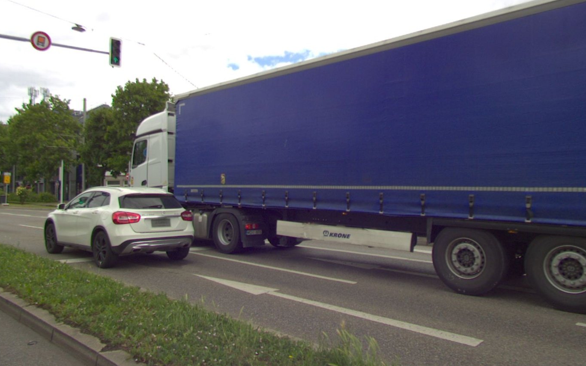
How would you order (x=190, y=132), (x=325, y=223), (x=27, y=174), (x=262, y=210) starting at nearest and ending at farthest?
(x=325, y=223) < (x=262, y=210) < (x=190, y=132) < (x=27, y=174)

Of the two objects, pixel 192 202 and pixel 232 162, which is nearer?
pixel 192 202

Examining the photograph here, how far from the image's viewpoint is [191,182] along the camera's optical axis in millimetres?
11084

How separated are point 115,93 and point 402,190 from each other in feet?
113

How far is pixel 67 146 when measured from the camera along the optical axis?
174 ft

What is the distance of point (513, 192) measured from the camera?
228 inches

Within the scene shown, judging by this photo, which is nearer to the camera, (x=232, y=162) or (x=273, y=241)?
(x=273, y=241)

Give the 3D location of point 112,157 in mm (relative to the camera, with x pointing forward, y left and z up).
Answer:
(38105, 16138, 2239)

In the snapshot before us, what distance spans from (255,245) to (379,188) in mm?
3669

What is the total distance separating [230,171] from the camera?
992 centimetres

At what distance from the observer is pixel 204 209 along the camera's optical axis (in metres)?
7.79

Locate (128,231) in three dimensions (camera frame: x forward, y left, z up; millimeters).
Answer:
(7058, 2724, -779)

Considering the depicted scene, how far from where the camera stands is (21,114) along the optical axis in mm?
60953

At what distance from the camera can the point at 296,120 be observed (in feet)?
27.8

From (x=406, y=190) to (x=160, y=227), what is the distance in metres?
4.06

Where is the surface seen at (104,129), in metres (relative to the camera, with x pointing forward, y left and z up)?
(40.28, 17.87, 4.91)

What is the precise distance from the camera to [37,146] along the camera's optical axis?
175 ft

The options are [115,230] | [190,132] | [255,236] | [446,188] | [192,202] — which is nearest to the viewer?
[446,188]

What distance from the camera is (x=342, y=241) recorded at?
7.84 m

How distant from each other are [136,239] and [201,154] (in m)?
4.09

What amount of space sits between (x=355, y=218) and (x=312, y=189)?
96 cm

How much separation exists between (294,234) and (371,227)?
2702mm

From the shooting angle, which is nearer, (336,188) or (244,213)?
(336,188)
